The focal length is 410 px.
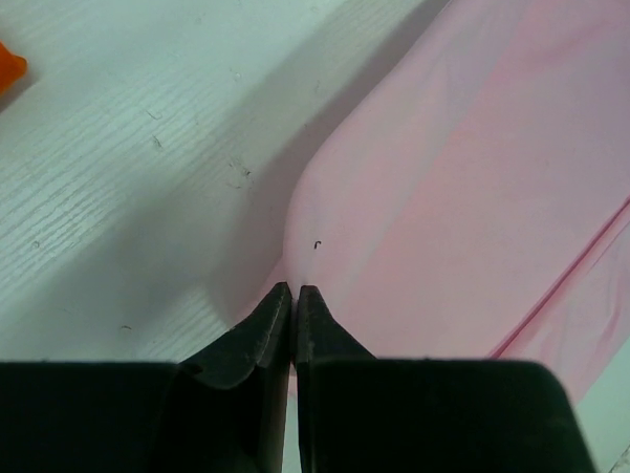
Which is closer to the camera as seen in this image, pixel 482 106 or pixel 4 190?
pixel 4 190

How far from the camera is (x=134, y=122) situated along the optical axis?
0.188m

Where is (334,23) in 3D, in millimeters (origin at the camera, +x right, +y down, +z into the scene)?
(11, -113, 219)

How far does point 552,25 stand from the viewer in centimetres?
27.6

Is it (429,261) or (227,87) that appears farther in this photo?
(429,261)

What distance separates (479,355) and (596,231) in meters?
0.141

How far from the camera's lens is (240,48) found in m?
0.202

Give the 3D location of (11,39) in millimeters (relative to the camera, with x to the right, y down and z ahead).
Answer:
(-124, -81, 167)

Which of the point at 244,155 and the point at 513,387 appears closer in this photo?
the point at 513,387

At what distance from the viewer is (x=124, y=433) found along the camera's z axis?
30mm

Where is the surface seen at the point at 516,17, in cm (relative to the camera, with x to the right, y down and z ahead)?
(12.8, -13.9, 26.2)

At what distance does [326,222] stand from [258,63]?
3.42 inches

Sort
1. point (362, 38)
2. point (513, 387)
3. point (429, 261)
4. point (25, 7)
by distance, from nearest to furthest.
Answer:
1. point (513, 387)
2. point (25, 7)
3. point (362, 38)
4. point (429, 261)

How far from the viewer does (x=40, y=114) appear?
0.173 meters

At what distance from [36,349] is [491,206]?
0.891 ft

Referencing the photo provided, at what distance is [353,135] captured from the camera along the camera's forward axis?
8.66 inches

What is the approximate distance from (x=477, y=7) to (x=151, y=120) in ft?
0.655

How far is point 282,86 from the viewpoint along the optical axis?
0.212 meters

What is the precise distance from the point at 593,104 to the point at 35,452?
0.371 meters

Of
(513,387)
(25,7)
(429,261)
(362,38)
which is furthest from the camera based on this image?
(429,261)

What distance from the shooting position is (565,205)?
30.3 centimetres

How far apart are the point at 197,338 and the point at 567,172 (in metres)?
0.280

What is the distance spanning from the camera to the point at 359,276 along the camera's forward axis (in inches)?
9.48
